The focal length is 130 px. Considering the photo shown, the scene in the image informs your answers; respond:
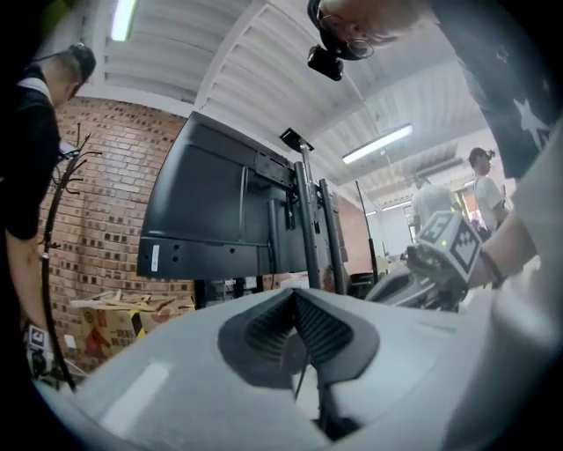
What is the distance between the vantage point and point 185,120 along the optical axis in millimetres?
939

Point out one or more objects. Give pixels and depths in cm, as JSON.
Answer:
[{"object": "screen", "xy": [221, 212], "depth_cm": 38.5}]

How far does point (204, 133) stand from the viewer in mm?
425

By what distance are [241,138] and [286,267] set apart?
0.62 m

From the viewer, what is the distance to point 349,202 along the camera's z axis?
10.340 ft

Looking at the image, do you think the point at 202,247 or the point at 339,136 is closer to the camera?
the point at 202,247

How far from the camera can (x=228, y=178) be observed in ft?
1.45

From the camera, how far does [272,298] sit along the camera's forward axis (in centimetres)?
9.4

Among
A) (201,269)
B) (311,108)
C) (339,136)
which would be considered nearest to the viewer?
(201,269)

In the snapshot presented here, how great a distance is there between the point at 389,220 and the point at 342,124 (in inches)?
156.62

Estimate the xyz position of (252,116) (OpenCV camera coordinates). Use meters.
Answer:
(-0.469, -1.451, 1.494)

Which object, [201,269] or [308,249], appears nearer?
[201,269]

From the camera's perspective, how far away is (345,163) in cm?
250.3

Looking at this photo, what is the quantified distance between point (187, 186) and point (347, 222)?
9.291 feet

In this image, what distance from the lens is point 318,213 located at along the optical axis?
26.74 inches

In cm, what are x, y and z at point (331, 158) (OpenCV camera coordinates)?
(87.1, -126.2, 238.4)

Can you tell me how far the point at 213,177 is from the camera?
0.40 m

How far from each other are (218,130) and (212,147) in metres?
0.13
